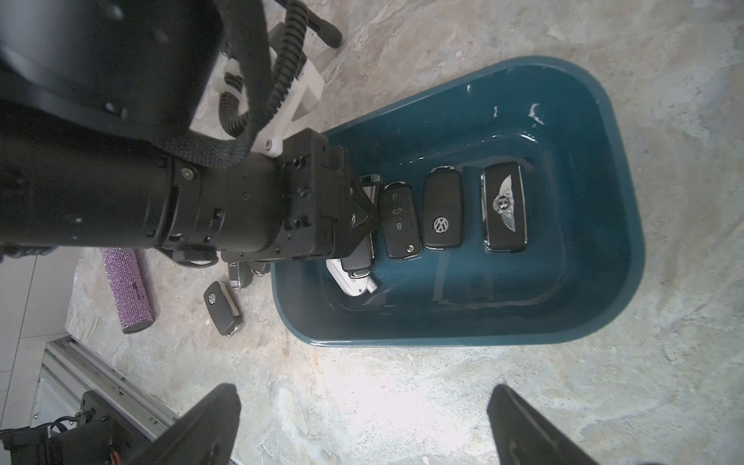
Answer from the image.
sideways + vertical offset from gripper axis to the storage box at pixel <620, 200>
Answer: right 134 millimeters; up 45 millimeters
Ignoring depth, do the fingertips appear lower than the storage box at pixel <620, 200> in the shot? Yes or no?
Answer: yes
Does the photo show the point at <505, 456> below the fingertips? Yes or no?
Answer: yes
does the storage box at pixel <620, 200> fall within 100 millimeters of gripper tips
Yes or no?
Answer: no
